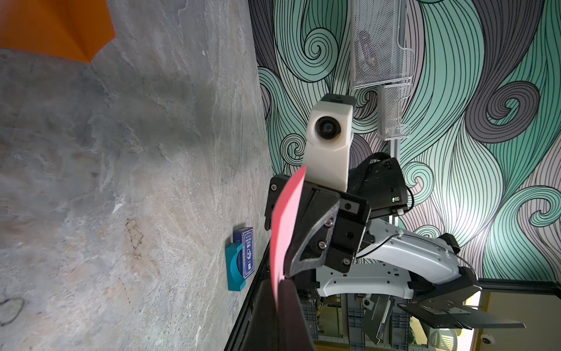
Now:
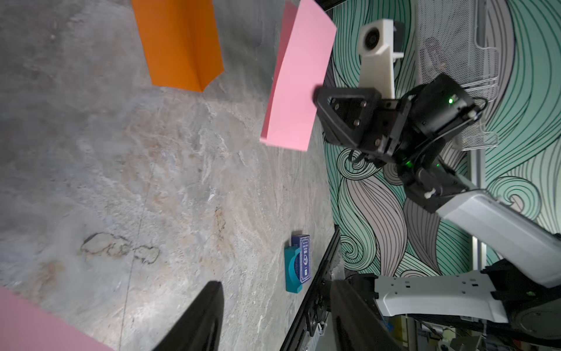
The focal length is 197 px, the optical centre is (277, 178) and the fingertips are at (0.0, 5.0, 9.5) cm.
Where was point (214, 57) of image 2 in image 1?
[101, 16]
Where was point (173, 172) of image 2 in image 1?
[42, 183]
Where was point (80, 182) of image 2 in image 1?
out of view
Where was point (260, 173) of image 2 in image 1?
[191, 168]
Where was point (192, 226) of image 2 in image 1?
[86, 252]
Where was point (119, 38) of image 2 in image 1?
out of view
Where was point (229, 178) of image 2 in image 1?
[146, 179]
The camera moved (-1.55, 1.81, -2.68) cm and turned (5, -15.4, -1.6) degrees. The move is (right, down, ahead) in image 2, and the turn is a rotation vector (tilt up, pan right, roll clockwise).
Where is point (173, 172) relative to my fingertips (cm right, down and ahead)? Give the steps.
Same point in image 1: (42, 183)
Lens distortion: small
Without the rotation = (42, 183) rotated by (-5, 15.4, 1.6) degrees = (140, 193)
Parallax in x = 140 - 173 = -33 px
Pixels from centre = 140 - 277 = -137 px
Depth = (focal length × move right - pixels from centre × move ahead) / parallax = (197 × (-1.55) - (-137) × (-2.68)) / (-33) = (-305.35 - 367.16) / (-33) = -672.51 / (-33) = 20.4 cm
Right of the camera = (x - centre x) × depth / focal length = (173 - 277) × 20.4 / 197 = -10.8 cm
Down from the camera = (y - centre y) × depth / focal length = (172 - 178) × 20.4 / 197 = -0.6 cm
Offset = (right, down, depth) - fingertips = (-10.8, -0.6, 20.4) - (0.0, 5.0, 9.5) = (-10.8, -5.6, 10.9) cm
Between the fingers? no
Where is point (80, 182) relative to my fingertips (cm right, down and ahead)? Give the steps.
Same point in image 1: out of view, so can't triangulate
Depth by eye ≈ 14.0 cm
Right of the camera = (x - centre x) × depth / focal length = (80 - 277) × 14.0 / 197 = -14.0 cm
Down from the camera = (y - centre y) × depth / focal length = (182 - 178) × 14.0 / 197 = 0.3 cm
Offset = (right, down, depth) - fingertips = (-14.0, 0.3, 14.0) - (0.0, 5.0, 9.5) = (-14.0, -4.7, 4.5) cm
Between the fingers? no
